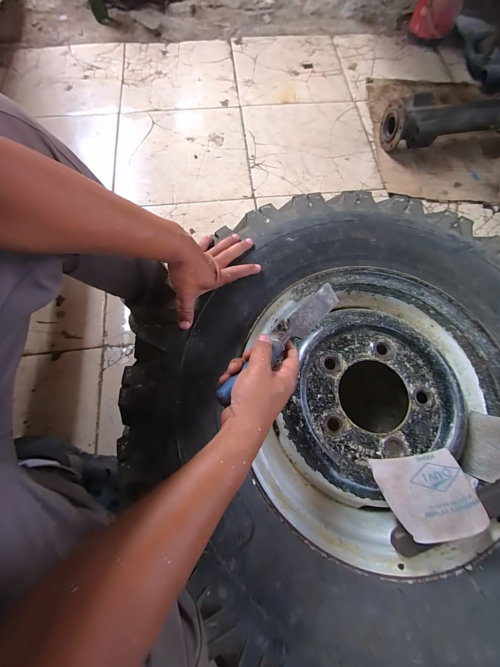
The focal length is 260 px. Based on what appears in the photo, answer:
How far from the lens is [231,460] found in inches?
9.58

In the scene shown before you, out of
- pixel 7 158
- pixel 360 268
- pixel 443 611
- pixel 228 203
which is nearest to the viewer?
pixel 7 158

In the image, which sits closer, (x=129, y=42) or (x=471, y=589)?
(x=471, y=589)

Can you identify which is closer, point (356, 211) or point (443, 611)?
point (443, 611)

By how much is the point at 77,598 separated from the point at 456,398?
0.503 meters

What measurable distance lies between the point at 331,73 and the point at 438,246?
927 mm

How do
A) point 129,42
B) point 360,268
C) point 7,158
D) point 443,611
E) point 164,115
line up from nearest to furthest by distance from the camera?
point 7,158 < point 443,611 < point 360,268 < point 164,115 < point 129,42

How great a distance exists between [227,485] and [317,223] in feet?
1.398

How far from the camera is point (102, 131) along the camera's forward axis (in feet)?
2.688

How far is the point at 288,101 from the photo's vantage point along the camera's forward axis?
34.07 inches

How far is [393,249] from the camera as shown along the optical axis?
461mm

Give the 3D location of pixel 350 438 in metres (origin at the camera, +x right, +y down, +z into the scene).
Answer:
(0.157, 0.162, 0.415)

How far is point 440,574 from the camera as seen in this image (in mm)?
345

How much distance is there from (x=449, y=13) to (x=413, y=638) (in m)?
1.675

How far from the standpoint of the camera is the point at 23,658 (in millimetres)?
157

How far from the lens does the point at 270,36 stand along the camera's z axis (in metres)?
0.967

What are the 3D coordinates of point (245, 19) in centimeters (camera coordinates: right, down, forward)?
(-1.6, -127.4, 99.8)

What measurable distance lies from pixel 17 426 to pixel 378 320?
0.745m

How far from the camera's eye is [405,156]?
79.3cm

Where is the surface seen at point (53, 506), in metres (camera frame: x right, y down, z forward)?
(-0.188, 0.165, 0.264)

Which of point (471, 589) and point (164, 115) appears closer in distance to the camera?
point (471, 589)

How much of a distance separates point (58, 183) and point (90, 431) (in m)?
0.512

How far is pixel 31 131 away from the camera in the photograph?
0.774 ft
